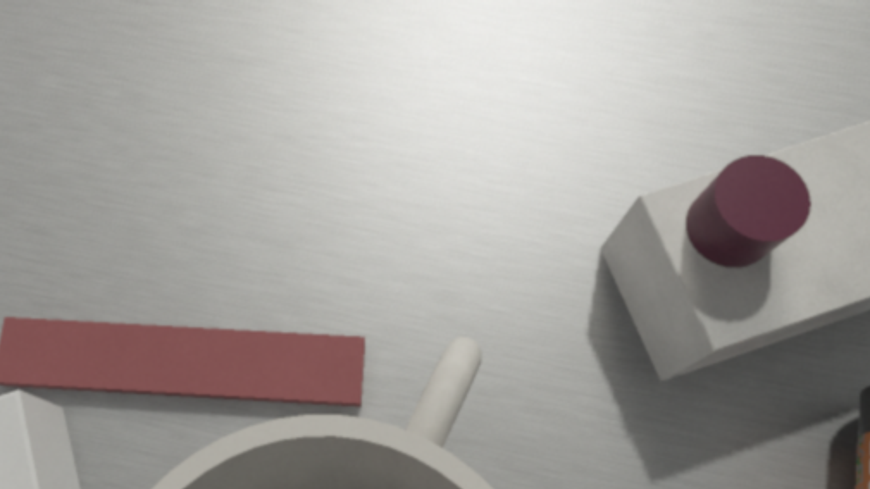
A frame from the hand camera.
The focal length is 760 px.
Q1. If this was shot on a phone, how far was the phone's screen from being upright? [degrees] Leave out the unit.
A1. 68

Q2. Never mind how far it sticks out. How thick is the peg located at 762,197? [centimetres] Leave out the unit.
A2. 2.6

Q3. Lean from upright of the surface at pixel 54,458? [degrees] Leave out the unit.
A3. 0

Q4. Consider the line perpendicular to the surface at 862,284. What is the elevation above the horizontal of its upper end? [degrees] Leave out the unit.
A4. 90

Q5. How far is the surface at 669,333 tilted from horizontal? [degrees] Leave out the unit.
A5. 90

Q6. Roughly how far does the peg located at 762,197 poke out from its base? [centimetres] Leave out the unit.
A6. 2.1

